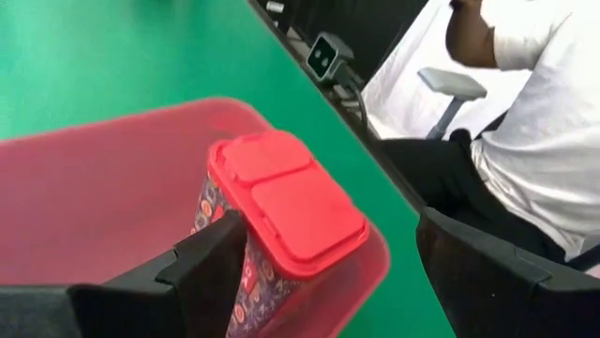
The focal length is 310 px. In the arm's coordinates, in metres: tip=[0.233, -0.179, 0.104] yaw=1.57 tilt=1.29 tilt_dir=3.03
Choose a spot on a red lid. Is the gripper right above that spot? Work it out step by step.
Red lid: at (280, 203)
Spot straight below the gripper: (330, 225)
Offset right in the picture ≈ -0.019 m
Offset up in the picture ≈ 0.004 m
Picture right, in the arm's axes = (cos(yaw), sin(yaw)) = (cos(1.57), sin(1.57)) = (0.001, 1.000)
Picture up, in the arm's axes = (-sin(yaw), cos(yaw)) = (-1.000, 0.001)
Move = offset right × picture right + offset up × picture up = -0.019 × (0.001, 1.000) + 0.004 × (-1.000, 0.001) = (-0.004, -0.019) m
New position = tip + move = (0.233, -0.179) + (-0.004, -0.019) = (0.229, -0.198) m
Length of the move = √((-0.004)² + (-0.019)²) = 0.019 m
Lined up (within 0.02 m)? 0.019 < 0.02, so yes
